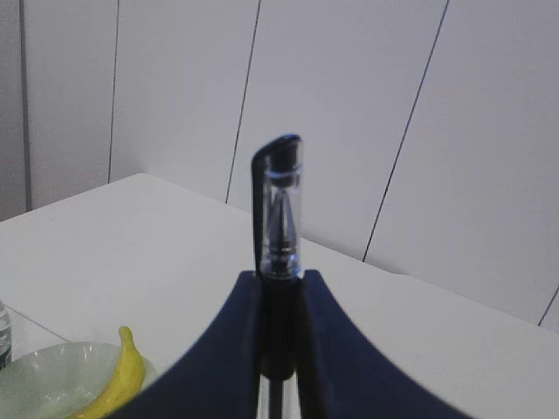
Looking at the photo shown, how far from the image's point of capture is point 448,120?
0.888 metres

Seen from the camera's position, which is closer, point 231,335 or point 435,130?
point 231,335

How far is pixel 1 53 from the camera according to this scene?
1.349 m

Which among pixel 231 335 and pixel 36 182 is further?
pixel 36 182

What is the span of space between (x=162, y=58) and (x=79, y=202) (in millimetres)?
435

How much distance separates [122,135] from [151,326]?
2.520ft

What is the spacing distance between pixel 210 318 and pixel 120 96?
0.799 meters

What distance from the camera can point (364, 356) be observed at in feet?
0.249

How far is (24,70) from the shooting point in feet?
4.680

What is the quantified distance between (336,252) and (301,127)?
32.8cm

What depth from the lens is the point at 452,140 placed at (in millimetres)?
897

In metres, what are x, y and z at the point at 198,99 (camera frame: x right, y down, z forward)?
(-0.220, -0.251, 1.149)

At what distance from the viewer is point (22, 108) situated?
146.9 centimetres

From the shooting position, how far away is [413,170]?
0.954 meters

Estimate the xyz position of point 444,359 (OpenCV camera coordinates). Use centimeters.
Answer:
(29.9, 30.5, 79.1)

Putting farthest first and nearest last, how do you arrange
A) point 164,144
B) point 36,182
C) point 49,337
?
point 36,182 → point 164,144 → point 49,337

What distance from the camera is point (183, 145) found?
1.220 meters
